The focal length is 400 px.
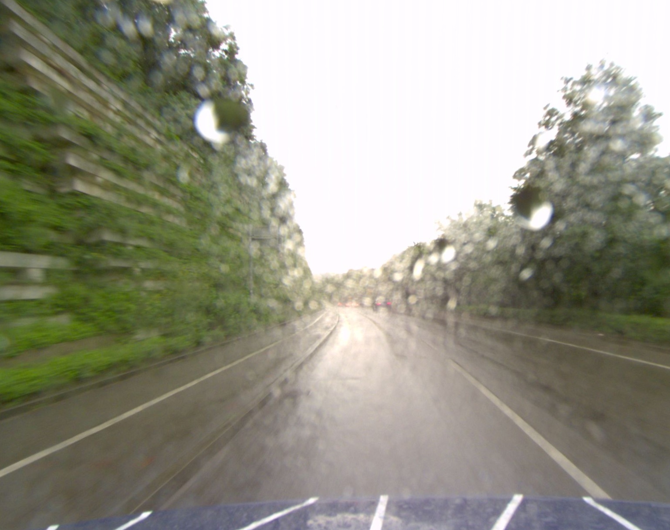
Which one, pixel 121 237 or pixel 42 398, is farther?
pixel 121 237

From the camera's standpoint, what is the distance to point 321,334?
1645cm

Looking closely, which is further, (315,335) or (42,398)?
(315,335)

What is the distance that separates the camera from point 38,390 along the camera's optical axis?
597 centimetres

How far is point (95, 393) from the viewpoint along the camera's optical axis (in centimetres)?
658

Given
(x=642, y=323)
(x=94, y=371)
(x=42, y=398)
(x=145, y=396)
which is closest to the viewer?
(x=42, y=398)

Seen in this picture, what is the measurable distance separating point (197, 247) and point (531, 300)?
46.5 feet

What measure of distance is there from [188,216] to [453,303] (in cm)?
2030

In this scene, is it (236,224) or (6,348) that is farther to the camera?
(236,224)

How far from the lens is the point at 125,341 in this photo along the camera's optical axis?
30.7 feet

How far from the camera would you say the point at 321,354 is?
11.4 metres

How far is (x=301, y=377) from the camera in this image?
8356 mm

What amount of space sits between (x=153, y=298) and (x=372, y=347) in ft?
20.6

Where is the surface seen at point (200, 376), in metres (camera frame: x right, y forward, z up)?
(-2.60, 8.13, -2.23)

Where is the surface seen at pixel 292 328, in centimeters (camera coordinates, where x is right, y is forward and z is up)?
(-195, 1960, -314)

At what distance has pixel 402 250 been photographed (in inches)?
2015

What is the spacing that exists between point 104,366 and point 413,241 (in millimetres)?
46662

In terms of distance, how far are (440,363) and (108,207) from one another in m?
8.47

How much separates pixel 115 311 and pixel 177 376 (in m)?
2.12

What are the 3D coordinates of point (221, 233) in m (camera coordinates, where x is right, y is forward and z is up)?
(-5.10, 19.52, 1.39)

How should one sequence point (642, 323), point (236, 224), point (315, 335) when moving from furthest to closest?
point (236, 224), point (315, 335), point (642, 323)

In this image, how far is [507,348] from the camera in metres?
10.2

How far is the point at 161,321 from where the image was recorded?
10984 mm
